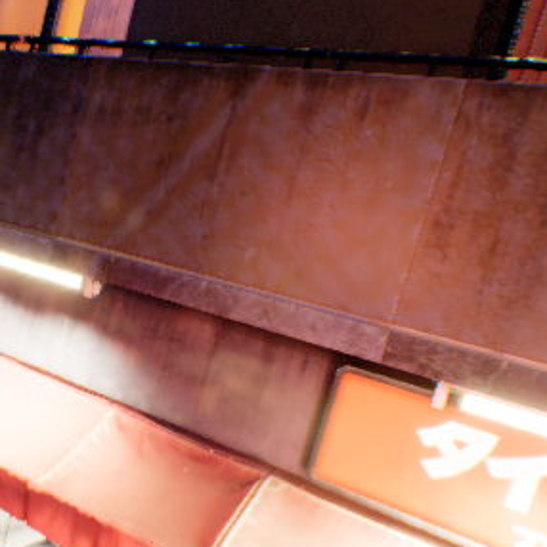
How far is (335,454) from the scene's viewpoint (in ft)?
12.6

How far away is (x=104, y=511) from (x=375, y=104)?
2.79m

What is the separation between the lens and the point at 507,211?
2.73 metres

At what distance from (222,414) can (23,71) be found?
2.58m

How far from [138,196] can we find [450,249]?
161 cm

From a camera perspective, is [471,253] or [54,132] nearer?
[471,253]

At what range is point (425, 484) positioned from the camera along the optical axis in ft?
12.0

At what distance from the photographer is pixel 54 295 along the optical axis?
4.82 meters

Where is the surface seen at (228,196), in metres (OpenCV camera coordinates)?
(-0.25, -0.38, 3.17)

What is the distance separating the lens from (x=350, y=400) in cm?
384

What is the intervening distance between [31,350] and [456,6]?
388 cm

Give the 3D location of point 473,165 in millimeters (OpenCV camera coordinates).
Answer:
(781, -420, 2799)

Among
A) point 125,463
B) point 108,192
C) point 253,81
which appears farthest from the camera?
point 125,463

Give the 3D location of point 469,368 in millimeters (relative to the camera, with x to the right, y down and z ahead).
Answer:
(779, 411, 2715)

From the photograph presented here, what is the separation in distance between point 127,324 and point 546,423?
281 centimetres

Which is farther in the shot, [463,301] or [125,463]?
[125,463]

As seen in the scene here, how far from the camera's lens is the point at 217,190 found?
3191 millimetres

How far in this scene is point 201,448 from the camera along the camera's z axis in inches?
162

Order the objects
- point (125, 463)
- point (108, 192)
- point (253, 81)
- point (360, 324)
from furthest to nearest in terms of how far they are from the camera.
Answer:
point (125, 463)
point (108, 192)
point (253, 81)
point (360, 324)

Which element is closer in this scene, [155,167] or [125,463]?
[155,167]

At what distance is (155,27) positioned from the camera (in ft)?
16.6

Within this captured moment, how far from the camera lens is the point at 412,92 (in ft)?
9.60

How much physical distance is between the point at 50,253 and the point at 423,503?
264 centimetres
